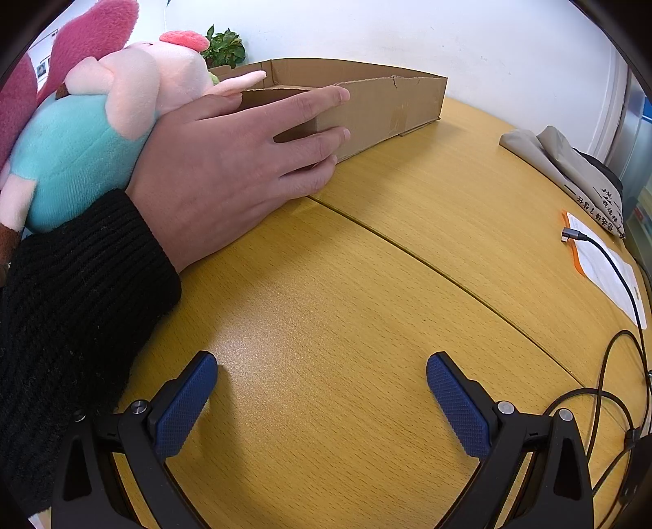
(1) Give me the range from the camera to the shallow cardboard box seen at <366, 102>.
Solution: Approximately 0.174 metres.
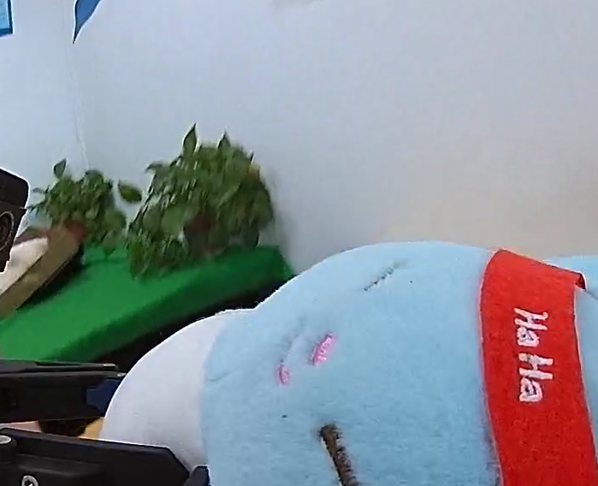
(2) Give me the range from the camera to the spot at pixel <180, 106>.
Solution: Approximately 1.691 metres.
